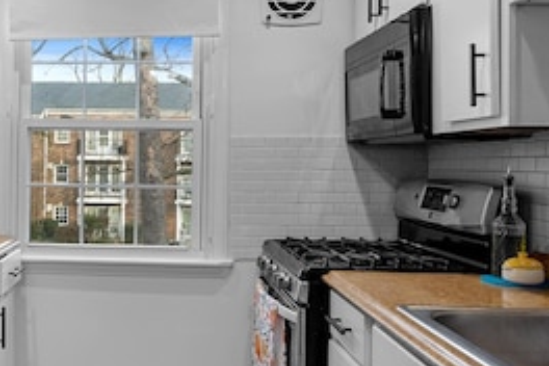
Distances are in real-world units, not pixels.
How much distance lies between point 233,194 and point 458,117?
124 centimetres

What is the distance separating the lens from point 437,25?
2.47 metres

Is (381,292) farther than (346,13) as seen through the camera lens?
No

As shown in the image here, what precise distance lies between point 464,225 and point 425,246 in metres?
0.41

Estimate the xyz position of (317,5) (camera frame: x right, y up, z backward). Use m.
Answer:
(0.17, 0.79, -3.37)

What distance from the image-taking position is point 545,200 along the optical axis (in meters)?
2.50

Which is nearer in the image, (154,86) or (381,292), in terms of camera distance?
(381,292)

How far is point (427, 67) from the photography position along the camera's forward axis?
254 cm

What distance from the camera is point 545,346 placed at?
184 cm

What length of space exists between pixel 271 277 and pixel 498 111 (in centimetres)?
110

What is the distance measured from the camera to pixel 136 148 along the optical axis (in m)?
3.32

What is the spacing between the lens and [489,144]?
284 centimetres

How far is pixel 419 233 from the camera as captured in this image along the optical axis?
10.3ft

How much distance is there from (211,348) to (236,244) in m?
0.49

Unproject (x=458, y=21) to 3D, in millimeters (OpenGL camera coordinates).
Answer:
(523, 471, -2307)

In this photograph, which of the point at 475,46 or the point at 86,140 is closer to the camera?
the point at 475,46

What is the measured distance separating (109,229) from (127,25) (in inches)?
37.0

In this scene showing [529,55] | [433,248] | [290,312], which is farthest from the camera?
[433,248]

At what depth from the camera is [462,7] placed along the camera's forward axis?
227 cm

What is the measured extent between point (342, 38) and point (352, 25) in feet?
0.22

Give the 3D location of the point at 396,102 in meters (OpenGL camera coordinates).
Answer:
(0.40, 0.27, -2.64)

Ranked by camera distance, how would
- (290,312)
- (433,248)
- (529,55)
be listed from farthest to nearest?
(433,248), (290,312), (529,55)

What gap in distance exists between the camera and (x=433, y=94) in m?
2.52
